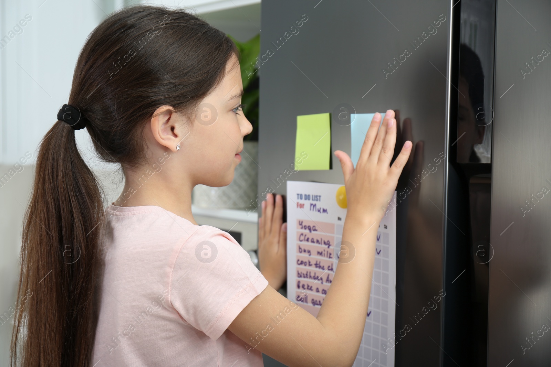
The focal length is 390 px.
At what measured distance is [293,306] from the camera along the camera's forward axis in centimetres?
55

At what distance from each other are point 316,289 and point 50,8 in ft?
4.43

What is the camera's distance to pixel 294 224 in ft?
2.55

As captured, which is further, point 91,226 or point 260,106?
point 260,106

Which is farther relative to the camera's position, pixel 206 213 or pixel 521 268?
pixel 206 213

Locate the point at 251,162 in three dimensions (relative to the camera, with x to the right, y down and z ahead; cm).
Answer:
(-7, -7, 123)

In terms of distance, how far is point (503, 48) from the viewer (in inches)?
20.1

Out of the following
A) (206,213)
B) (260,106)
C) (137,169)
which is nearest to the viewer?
(137,169)

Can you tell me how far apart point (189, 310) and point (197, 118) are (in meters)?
0.29

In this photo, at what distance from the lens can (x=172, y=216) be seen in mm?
586

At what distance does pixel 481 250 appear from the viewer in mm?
562

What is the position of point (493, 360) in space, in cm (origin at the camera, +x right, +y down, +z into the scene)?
(30, 24, 54)

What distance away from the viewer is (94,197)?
2.13ft

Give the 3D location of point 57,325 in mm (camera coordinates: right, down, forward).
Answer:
(-356, 232, 643)

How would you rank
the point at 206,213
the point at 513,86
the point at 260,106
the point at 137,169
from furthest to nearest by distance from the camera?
the point at 206,213, the point at 260,106, the point at 137,169, the point at 513,86

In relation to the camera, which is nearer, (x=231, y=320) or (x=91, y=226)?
(x=231, y=320)

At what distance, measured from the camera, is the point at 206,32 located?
0.64 meters

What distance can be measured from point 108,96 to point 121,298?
0.99ft

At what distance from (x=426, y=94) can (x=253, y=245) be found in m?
0.78

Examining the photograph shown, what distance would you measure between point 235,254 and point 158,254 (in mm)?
105

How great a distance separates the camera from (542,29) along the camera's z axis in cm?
50

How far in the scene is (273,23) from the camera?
2.62ft

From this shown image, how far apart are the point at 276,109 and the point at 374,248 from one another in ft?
1.18
